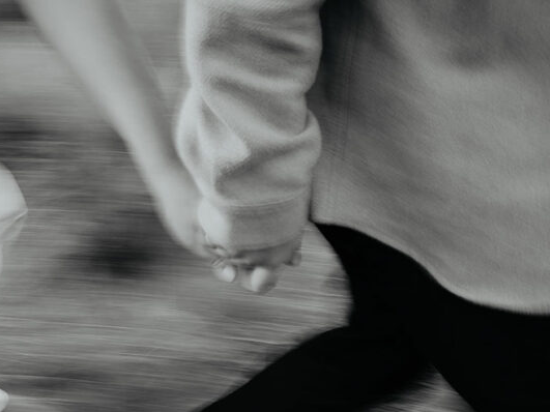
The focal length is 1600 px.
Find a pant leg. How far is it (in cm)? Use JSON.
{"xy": [300, 390], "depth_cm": 222.8}
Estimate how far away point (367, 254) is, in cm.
216.0
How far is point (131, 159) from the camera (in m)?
2.183
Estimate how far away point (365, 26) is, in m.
2.010
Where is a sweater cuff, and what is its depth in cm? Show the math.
Position in the image: (254, 224)
Edges: (201, 227), (309, 217)
Size in the image = √((309 - 201)² + (227 - 217)²) = 108 px
True size ≈ 14.1 cm
Distance from the camera = focal length · true size / size in the image = 1600 · 14.1 / 108 = 208.9 cm
